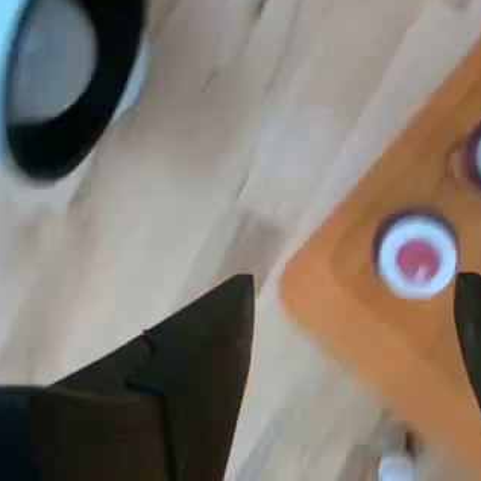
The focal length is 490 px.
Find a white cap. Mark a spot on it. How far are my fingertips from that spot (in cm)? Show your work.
Where the fingertips would meet: pixel (358, 298), depth ≈ 11.0 cm
White cap: pixel (419, 246), depth ≈ 16.6 cm
Ahead = object depth - fingertip depth = 16.6 - 11.0 = 5.6 cm
Right of the fingertips ≈ 2.6 cm
Down from the fingertips ≈ -0.8 cm
Total distance = √(ahead² + right² + down²) = √(5.6² + 2.6² + (-0.8)²) = 6.2 cm
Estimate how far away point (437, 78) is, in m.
0.258
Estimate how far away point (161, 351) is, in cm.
7.0
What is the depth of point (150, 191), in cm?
29.3
